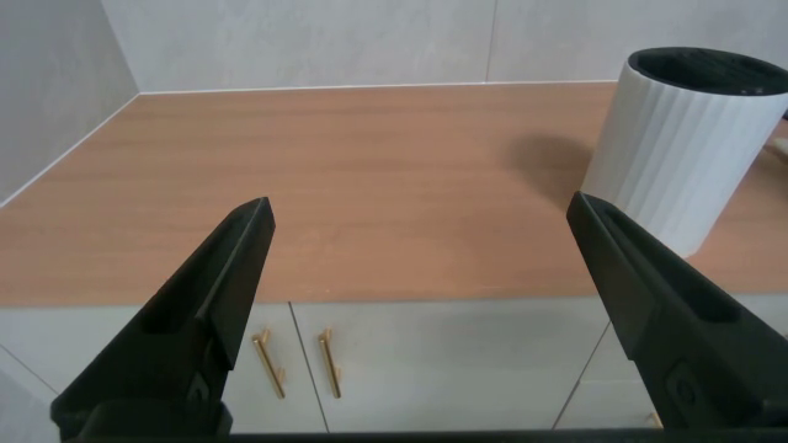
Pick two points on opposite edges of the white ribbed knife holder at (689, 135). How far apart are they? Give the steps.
Real size: about 15.0 cm
Edge pixels: (617, 90), (746, 171)
Size in pixels = sqrt((746 - 617)^2 + (171 - 90)^2) = 152 px
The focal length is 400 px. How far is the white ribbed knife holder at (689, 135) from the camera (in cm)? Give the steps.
Distance = focal length * real size / size in pixels = 400 * 15.0 / 152 = 39.5 cm
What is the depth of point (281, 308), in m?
0.465
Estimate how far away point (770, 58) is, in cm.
88.7
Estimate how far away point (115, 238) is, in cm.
51.9
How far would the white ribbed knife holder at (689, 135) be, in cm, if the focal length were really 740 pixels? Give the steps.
Distance = focal length * real size / size in pixels = 740 * 15.0 / 152 = 73.0 cm
